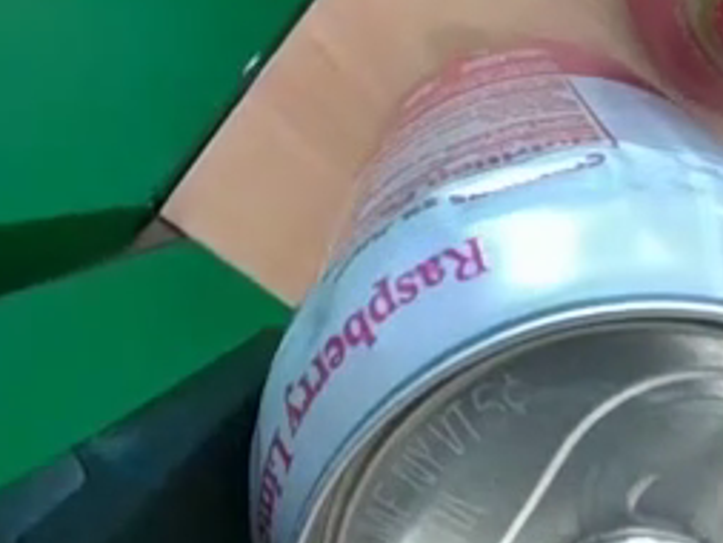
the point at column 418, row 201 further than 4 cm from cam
yes

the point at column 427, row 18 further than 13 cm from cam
yes

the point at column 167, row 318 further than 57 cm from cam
no

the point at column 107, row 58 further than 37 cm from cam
no

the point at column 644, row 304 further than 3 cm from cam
yes

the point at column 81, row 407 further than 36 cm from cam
no

